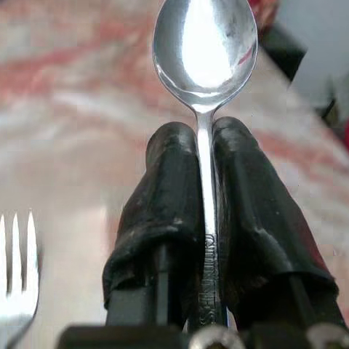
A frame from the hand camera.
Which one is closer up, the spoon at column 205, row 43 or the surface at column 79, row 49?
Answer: The spoon at column 205, row 43.
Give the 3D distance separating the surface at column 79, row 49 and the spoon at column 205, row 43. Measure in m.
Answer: Approximately 0.268m.
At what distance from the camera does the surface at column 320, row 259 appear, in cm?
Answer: Approximately 6.7cm.
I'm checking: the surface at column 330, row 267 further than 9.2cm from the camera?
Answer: Yes.
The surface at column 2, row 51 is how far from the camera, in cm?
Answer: Approximately 30.3cm.
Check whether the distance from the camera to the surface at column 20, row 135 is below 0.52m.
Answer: Yes.
